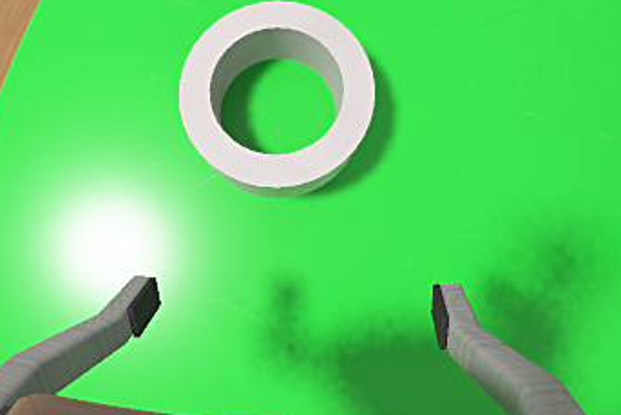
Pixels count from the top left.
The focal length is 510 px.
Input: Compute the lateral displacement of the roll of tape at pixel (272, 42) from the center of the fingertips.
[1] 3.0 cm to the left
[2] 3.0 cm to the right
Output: [1]
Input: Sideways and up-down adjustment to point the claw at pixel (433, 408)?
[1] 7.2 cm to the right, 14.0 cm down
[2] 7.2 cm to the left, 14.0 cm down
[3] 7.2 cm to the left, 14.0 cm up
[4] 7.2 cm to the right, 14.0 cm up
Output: [1]
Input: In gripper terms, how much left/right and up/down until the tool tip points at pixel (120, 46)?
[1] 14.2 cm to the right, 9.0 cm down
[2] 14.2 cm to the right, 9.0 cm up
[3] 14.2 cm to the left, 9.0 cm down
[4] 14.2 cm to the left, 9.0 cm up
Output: [4]
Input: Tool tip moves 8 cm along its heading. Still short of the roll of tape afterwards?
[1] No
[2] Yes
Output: [2]
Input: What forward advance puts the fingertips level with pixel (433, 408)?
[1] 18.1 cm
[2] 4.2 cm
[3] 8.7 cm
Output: [3]
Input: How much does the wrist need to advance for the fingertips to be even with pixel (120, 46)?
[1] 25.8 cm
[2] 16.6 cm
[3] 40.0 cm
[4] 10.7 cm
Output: [2]
